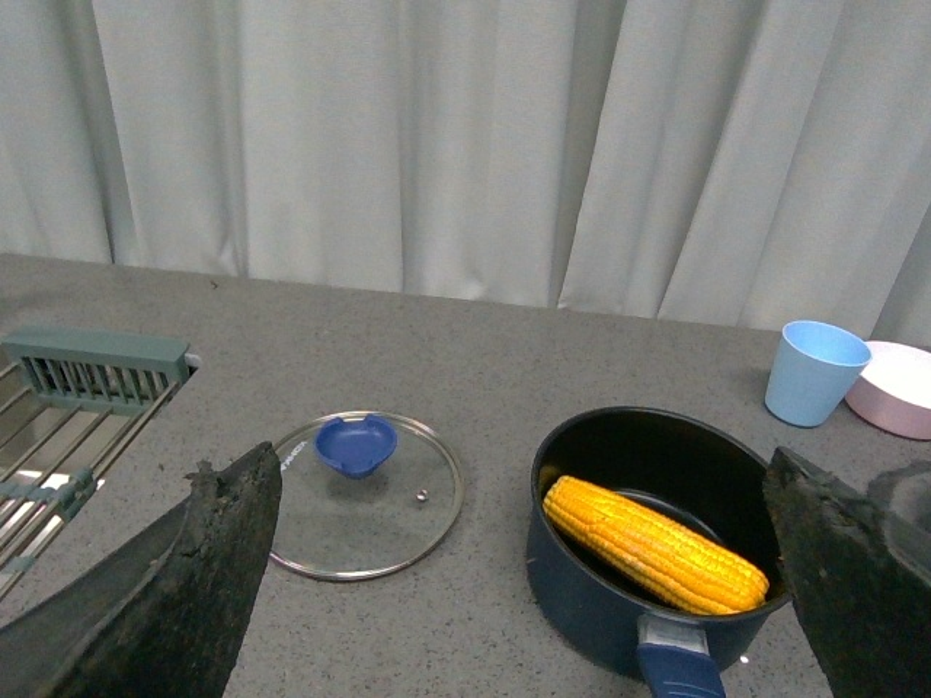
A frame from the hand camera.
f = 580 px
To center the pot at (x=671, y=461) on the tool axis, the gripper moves 15 centimeters to the right and 22 centimeters down.
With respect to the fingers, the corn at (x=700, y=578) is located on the right.
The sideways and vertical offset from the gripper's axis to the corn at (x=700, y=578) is 13 centimeters to the right and 21 centimeters down.
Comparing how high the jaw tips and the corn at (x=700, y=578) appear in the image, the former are higher.
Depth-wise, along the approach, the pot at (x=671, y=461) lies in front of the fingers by 26 centimeters.
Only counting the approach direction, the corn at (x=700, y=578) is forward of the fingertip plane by 15 centimeters.
